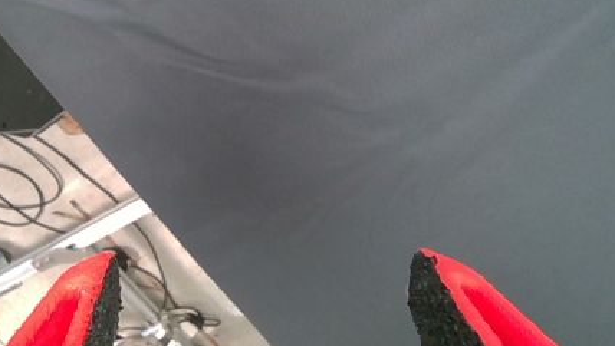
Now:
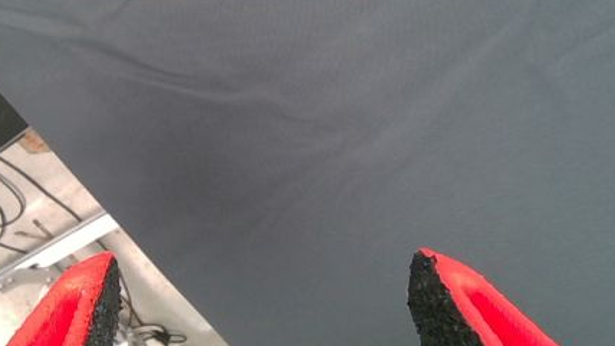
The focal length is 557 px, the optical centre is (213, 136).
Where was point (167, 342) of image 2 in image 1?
[201, 325]
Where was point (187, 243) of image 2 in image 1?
[229, 238]
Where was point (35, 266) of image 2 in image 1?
[72, 246]
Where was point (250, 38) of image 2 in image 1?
[304, 22]
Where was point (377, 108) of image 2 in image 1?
[440, 100]
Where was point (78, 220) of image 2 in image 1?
[114, 202]
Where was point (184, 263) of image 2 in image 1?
[226, 259]
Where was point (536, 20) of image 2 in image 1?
out of view
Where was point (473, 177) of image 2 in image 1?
[543, 177]
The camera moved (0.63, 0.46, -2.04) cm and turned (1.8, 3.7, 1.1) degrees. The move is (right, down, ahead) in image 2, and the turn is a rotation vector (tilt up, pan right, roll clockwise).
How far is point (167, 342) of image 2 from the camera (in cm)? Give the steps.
Match in image 1: (201, 325)
Lens distortion: small
Without the rotation = (201, 325) rotated by (-1.8, -3.7, -1.1) degrees = (168, 346)
Disparity in y = 346 - 342 = 4 px, too small to triangulate
Depth by eye ≈ 161.3 cm
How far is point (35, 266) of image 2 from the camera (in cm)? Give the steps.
Match in image 1: (72, 246)
Lens distortion: small
Without the rotation = (72, 246) rotated by (-1.8, -3.7, -1.1) degrees = (34, 270)
Disparity in y = 270 - 266 = 4 px, too small to triangulate
Depth by eye ≈ 139.6 cm
